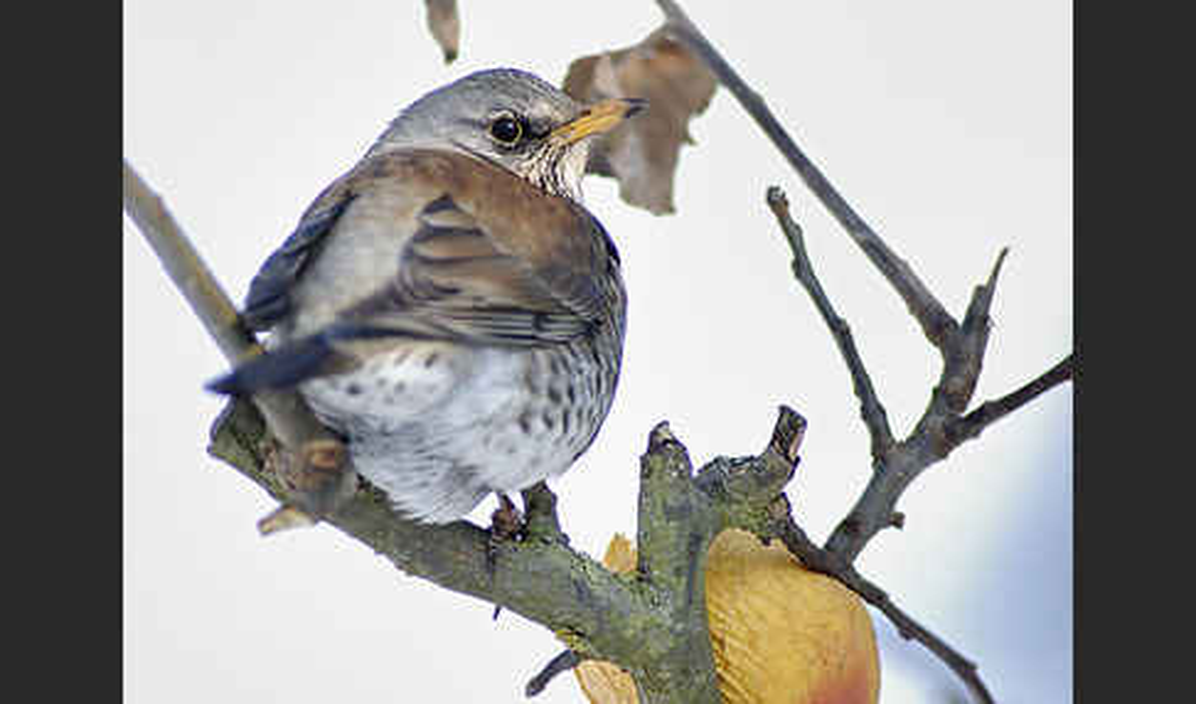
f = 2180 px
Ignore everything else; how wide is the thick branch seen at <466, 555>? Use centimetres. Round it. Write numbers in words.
Two centimetres.
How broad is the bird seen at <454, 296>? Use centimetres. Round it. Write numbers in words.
Ten centimetres.
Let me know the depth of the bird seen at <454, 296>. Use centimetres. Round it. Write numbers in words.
Sixty-three centimetres.
